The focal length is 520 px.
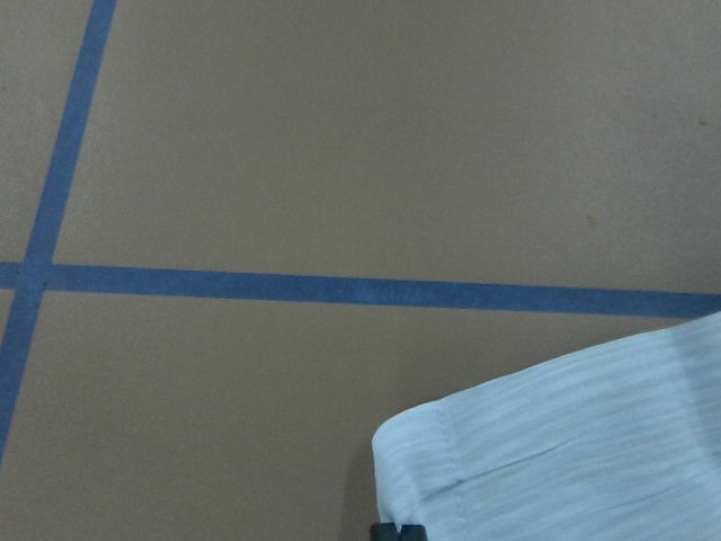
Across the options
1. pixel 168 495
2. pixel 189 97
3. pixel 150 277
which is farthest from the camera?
pixel 189 97

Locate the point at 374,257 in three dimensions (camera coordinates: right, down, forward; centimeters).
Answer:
(0.5, -0.6, 19.2)

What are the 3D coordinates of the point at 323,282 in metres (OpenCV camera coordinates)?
(-0.013, 0.003, 0.189)

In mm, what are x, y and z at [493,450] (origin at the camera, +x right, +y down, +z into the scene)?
(42, 55, 164)

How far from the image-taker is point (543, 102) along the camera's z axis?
8.54 inches

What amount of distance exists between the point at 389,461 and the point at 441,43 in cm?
17.2

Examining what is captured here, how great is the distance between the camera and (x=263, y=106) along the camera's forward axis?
0.212 metres

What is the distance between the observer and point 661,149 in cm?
21.1

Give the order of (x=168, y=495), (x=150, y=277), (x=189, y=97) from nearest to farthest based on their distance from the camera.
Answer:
(x=168, y=495) → (x=150, y=277) → (x=189, y=97)

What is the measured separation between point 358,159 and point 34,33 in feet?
0.493

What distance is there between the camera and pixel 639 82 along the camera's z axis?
8.74 inches

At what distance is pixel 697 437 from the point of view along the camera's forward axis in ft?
0.555

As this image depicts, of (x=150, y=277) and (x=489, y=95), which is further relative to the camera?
(x=489, y=95)

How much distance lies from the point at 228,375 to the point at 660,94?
8.20 inches

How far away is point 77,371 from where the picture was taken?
0.176 metres

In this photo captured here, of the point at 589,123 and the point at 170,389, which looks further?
the point at 589,123

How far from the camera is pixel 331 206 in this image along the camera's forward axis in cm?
19.9

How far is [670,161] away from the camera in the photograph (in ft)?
0.687

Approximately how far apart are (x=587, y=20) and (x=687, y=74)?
0.049 meters

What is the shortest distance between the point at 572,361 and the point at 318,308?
89mm

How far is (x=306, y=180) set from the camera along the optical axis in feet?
0.662

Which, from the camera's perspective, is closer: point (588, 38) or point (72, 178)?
point (72, 178)

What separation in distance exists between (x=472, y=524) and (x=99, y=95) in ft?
0.691
